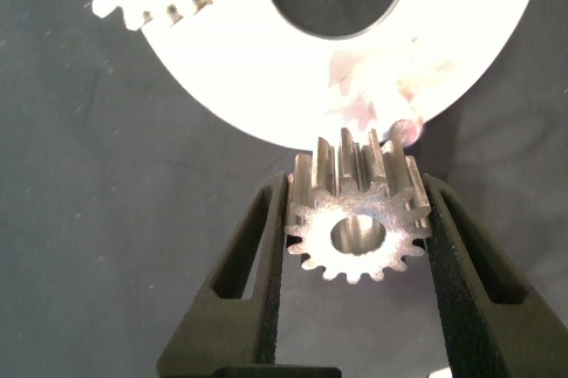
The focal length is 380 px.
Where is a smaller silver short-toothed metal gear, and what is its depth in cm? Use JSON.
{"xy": [358, 205], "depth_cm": 10.1}
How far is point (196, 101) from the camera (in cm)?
15.2
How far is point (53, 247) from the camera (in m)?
0.188
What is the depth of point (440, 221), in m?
0.100
